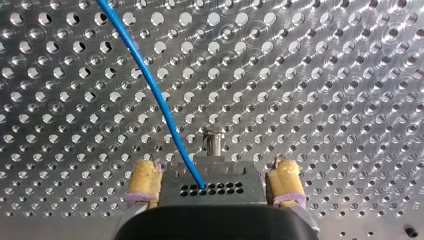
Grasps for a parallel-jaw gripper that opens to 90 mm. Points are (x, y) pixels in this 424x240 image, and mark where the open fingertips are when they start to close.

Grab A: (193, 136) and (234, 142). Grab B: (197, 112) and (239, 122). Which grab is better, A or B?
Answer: A

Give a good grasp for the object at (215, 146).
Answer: [[179, 141], [247, 141]]

